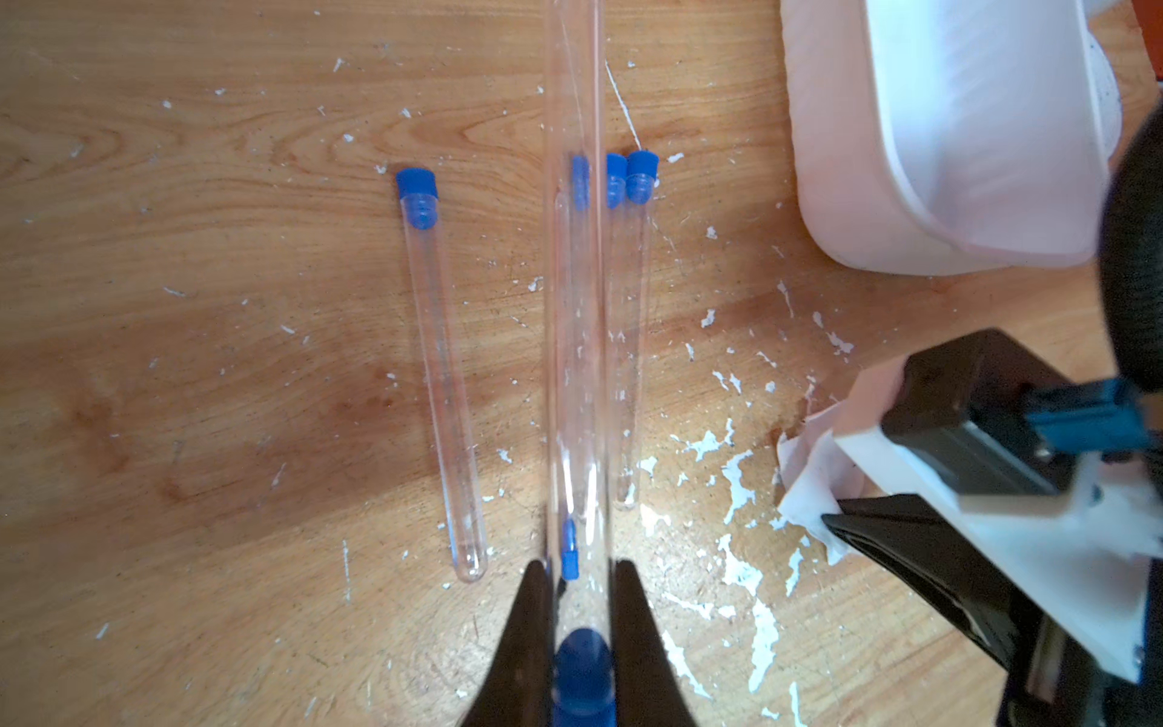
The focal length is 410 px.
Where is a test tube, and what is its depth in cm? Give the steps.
Location: (414, 180)
Edge pixels: (414, 168), (474, 580)
Span in the image = √((474 - 414)² + (580 - 168)²) = 416 px
Actual span ≈ 16.5 cm
Depth = focal length × actual span / span in the image = 410 × 16.5 / 416 = 16.3 cm
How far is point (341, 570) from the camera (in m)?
0.16
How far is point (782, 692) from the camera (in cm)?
20.5
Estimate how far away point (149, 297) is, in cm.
15.1
